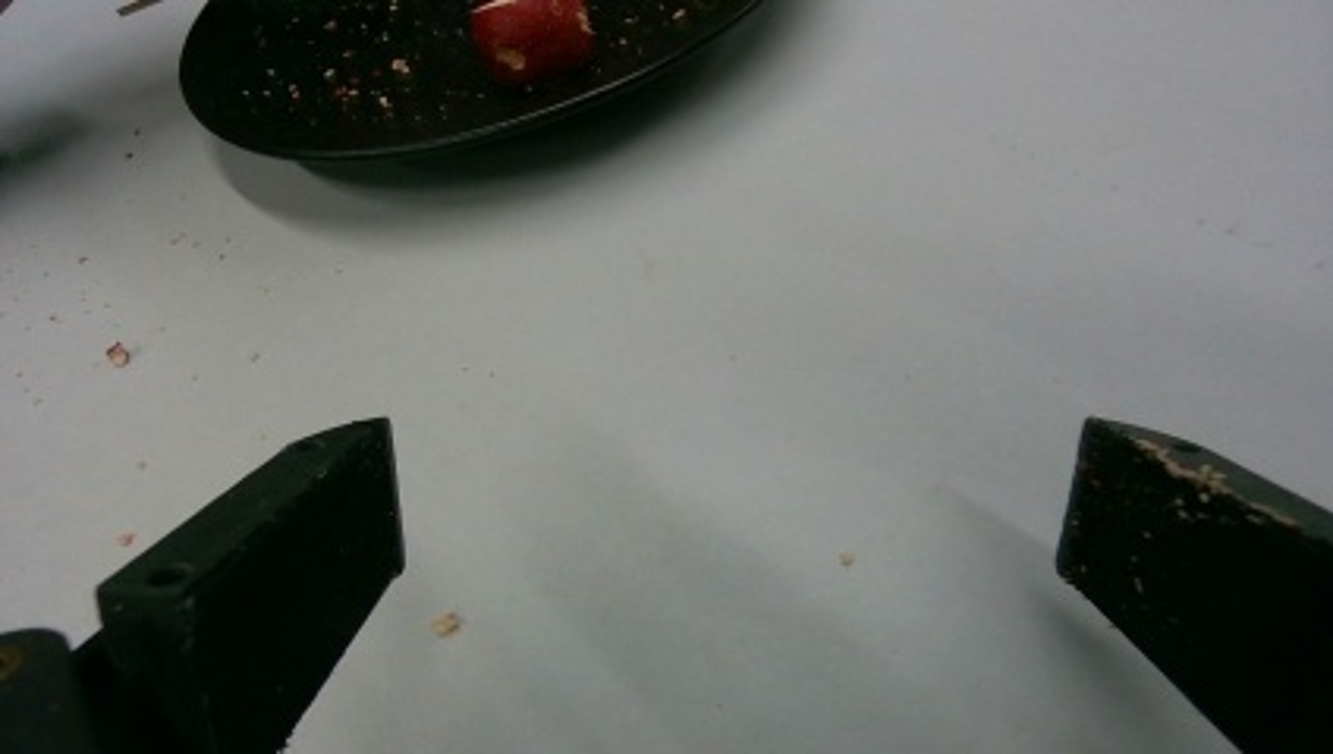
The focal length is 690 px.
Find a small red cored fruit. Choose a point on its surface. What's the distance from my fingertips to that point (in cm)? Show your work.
Where the fingertips would meet: pixel (719, 416), depth: about 11.2 cm
Small red cored fruit: pixel (529, 32), depth: about 17.2 cm
Forward = object depth - fingertip depth = 17.2 - 11.2 = 6.0 cm
Right of the fingertips: about -4.3 cm
Down from the fingertips: about -9.3 cm
Straight-line distance = sqrt(forward^2 + right^2 + down^2) = sqrt(6.0^2 + (-4.3)^2 + (-9.3)^2) = 11.9 cm
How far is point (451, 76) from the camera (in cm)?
19.9
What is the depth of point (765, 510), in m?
0.119
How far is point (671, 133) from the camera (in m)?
0.184
